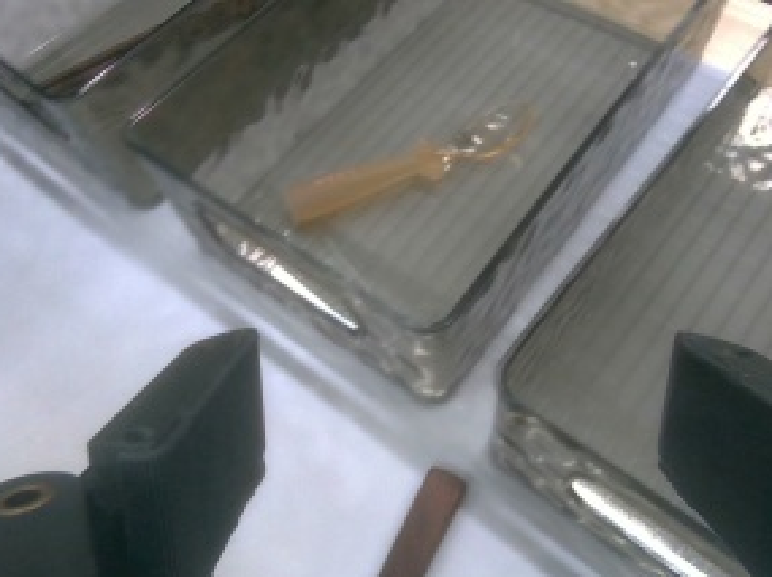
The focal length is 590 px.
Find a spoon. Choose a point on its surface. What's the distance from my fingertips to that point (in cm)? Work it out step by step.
Where the fingertips would meet: at (454, 359), depth ≈ 11.2 cm
Spoon: at (494, 131), depth ≈ 30.9 cm
Ahead = object depth - fingertip depth = 30.9 - 11.2 = 19.7 cm
Right of the fingertips ≈ 3.6 cm
Down from the fingertips ≈ -10.8 cm
Distance = √(ahead² + right² + down²) = √(19.7² + 3.6² + (-10.8)²) = 22.8 cm
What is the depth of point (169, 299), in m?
0.281
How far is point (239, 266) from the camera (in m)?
0.271
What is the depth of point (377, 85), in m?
0.332
